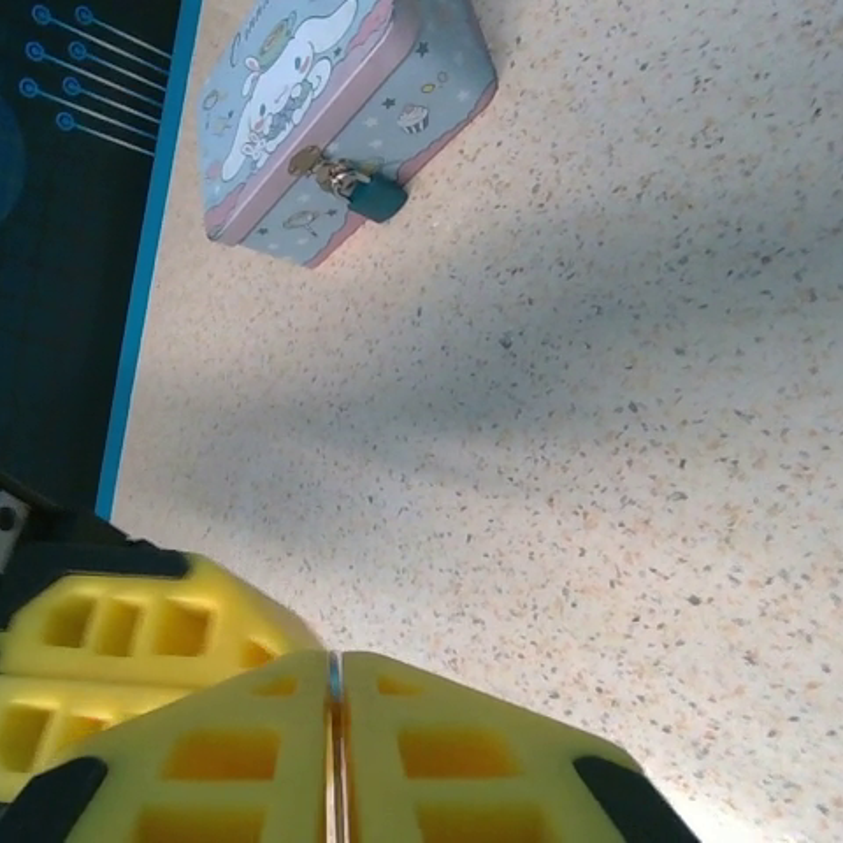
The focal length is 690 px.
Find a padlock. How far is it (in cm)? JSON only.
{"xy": [376, 197], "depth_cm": 38.4}
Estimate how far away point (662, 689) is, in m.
0.242
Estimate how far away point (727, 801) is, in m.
0.222
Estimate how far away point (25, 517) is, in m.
0.170
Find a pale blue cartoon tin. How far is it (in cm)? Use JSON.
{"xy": [376, 83], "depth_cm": 32.7}
